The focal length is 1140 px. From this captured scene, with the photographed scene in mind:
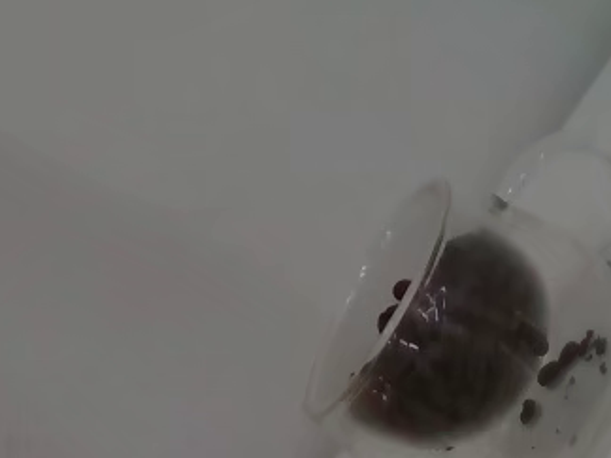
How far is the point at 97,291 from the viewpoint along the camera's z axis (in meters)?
0.580

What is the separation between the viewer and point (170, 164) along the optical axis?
561 millimetres

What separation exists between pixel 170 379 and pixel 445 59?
0.215 metres

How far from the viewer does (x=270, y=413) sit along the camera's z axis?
0.600m

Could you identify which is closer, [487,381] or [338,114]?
[487,381]

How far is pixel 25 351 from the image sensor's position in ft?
1.933

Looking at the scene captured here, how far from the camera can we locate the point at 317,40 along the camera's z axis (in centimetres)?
54.5

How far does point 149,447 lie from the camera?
1.986 feet

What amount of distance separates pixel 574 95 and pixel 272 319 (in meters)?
0.184

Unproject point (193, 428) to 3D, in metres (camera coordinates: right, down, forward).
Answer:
(-0.060, 0.107, 0.602)

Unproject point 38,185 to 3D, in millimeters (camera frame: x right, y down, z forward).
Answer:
(-131, -21, 564)

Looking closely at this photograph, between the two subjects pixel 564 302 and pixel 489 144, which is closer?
pixel 564 302

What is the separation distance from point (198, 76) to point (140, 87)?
0.093 feet

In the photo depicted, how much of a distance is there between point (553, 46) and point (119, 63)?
0.668 ft

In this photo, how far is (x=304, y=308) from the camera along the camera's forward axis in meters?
0.582

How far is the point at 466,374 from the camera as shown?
12.88 inches
